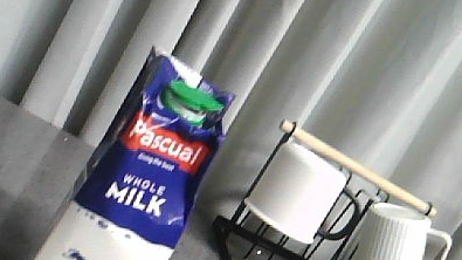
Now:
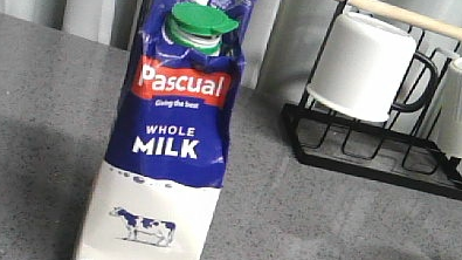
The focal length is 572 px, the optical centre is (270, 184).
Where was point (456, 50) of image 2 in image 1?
[377, 196]
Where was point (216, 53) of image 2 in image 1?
[200, 126]
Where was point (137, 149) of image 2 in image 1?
[110, 194]
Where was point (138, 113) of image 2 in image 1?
[121, 160]
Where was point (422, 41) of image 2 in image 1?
[350, 181]
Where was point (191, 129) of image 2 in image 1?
[162, 187]
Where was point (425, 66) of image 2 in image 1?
[350, 201]
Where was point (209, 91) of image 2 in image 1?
[186, 158]
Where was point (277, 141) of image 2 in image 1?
[207, 246]
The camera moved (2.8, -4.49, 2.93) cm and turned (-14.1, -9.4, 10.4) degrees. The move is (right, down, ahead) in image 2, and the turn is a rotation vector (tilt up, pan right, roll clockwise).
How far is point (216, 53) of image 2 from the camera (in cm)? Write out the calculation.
Match in image 1: (200, 126)
Lens distortion: small
Corrected for the turn = (200, 126) rotated by (14.1, 9.4, -10.4) degrees = (270, -15)
Disparity in y = -15 - 53 = -68 px
Pixels from centre = -15 - 184 = -199 px
Depth = (focal length * move down - pixels from centre * move ahead) / disparity = (572 * (-4.49) - (-199) * 2.93) / (-68) = (-2568.28 - (-583.07)) / (-68) = -1985.21 / (-68) = 29.2 cm
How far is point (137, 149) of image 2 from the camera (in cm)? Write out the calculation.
Match in image 1: (110, 194)
Lens distortion: small
Corrected for the turn = (110, 194) rotated by (14.1, 9.4, -10.4) degrees = (197, 74)
Disparity in y = 74 - 149 = -75 px
Pixels from centre = 74 - 184 = -110 px
Depth = (focal length * move down - pixels from centre * move ahead) / disparity = (572 * (-4.49) - (-110) * 2.93) / (-75) = (-2568.28 - (-322.3)) / (-75) = -2245.98 / (-75) = 29.9 cm
